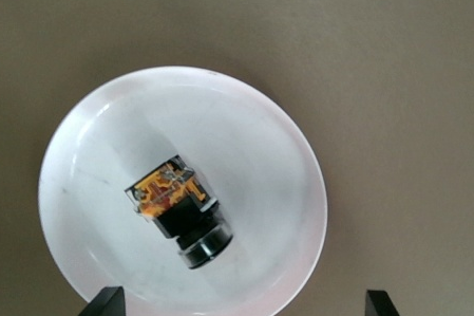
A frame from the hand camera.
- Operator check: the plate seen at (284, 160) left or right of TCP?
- right
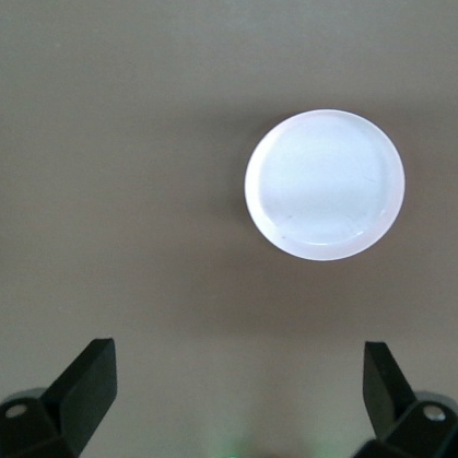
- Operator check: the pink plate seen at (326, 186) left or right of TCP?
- right
